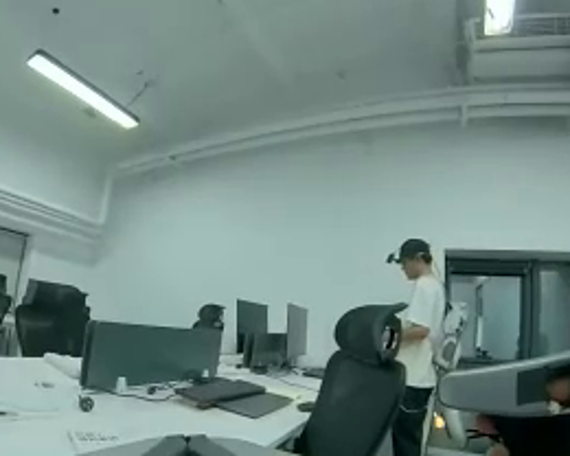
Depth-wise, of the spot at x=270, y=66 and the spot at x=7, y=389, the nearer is the spot at x=7, y=389.
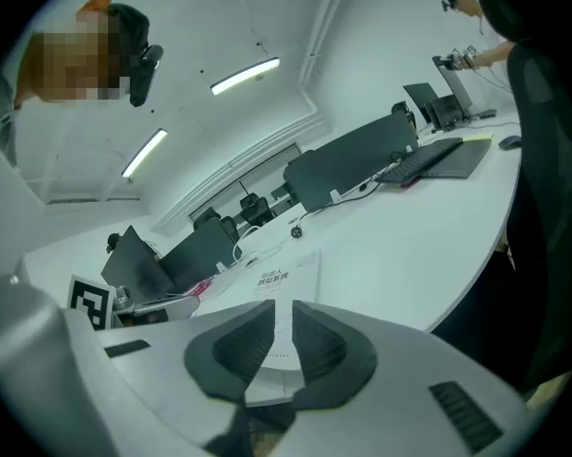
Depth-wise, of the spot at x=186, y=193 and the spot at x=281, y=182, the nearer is the spot at x=186, y=193.
